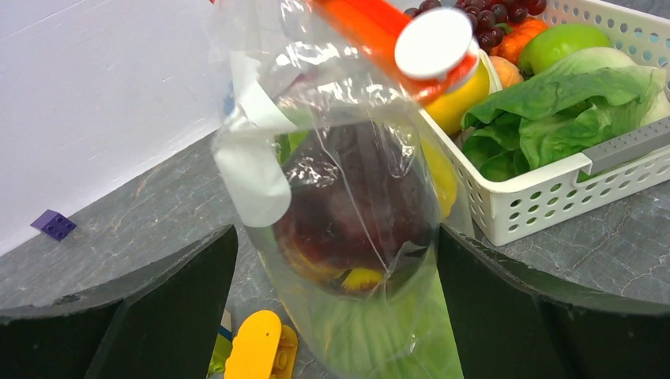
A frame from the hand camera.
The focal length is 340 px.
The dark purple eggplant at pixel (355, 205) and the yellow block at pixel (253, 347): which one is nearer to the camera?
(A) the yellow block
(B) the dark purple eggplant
(B) the dark purple eggplant
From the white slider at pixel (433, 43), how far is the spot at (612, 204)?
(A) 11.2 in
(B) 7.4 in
(A) 11.2 in
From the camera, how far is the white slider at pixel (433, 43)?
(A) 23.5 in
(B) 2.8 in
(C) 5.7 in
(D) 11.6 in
(B) 2.8 in
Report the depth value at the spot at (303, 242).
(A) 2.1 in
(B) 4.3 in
(B) 4.3 in
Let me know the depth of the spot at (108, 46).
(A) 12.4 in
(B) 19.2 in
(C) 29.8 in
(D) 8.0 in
(B) 19.2 in
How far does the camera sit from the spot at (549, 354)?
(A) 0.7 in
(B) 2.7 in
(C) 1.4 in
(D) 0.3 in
(B) 2.7 in
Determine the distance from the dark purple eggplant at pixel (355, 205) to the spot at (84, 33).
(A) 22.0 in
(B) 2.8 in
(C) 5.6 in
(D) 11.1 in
(A) 22.0 in
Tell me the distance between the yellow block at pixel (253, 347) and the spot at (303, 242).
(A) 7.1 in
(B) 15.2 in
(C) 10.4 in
(A) 7.1 in
